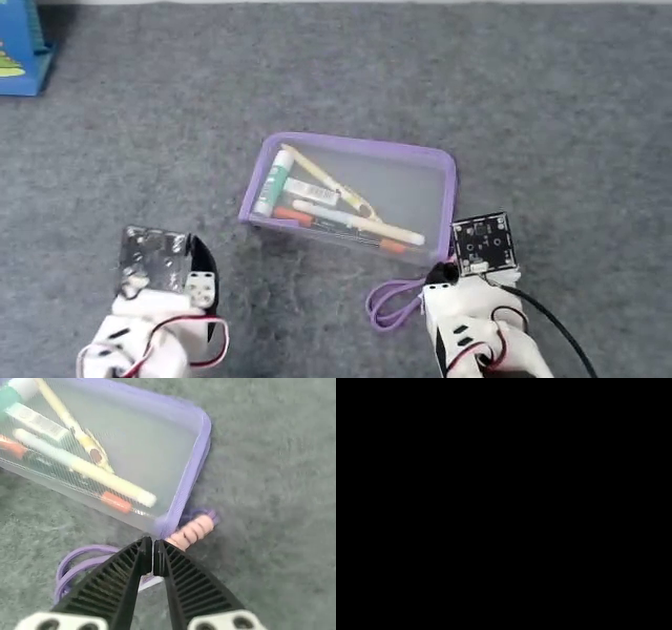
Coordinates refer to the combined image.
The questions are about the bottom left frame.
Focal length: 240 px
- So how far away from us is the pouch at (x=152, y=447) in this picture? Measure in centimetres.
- about 23.3cm
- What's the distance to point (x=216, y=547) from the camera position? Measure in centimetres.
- about 20.0cm
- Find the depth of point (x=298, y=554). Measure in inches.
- about 8.1in
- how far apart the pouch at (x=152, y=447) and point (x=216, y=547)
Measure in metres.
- about 0.114m
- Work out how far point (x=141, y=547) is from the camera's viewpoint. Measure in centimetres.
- about 12.3cm
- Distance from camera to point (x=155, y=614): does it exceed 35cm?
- no
